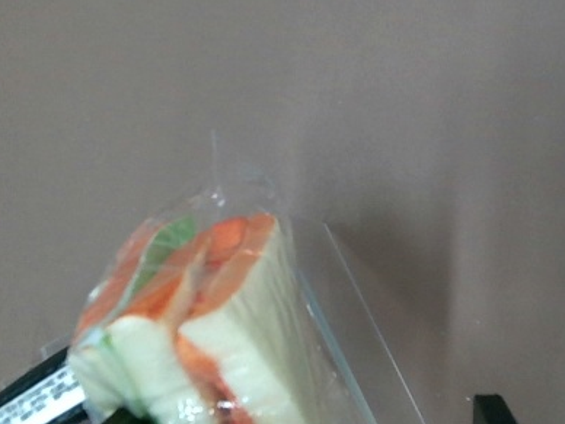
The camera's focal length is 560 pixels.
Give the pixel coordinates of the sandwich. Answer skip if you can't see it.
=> (222,399)
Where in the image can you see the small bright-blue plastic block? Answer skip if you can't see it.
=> skip
